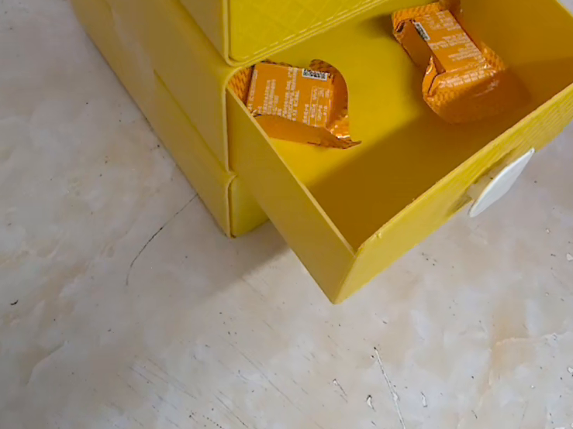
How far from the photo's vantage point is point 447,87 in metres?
0.295

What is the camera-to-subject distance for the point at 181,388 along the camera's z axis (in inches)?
11.80

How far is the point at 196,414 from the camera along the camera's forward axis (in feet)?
0.964

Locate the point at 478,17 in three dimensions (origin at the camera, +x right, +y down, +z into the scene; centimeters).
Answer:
(11.8, -11.2, 31.2)

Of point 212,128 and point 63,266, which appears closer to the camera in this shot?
point 212,128

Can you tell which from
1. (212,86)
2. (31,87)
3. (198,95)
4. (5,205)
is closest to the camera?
(212,86)

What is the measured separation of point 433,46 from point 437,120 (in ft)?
0.134

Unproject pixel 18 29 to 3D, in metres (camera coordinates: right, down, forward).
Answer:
(-0.186, -0.121, 0.401)

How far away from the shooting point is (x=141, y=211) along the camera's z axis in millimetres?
347

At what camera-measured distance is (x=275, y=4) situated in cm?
19.5

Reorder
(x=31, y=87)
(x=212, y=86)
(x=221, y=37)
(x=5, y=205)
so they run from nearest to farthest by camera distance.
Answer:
(x=221, y=37)
(x=212, y=86)
(x=5, y=205)
(x=31, y=87)

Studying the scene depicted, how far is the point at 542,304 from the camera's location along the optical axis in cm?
34.2

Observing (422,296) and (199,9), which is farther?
(422,296)

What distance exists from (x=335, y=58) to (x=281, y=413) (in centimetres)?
19.4

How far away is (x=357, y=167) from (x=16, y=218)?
21.1 cm

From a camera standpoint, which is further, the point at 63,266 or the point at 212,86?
the point at 63,266

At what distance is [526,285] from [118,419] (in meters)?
0.272

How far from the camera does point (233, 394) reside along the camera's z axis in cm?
30.0

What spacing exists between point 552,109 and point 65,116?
11.95 inches

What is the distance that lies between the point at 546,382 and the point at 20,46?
0.418 metres

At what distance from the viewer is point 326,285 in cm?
22.8

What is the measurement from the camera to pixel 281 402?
30.1 centimetres

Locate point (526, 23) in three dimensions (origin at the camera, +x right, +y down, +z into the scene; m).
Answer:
(0.138, -0.102, 0.290)
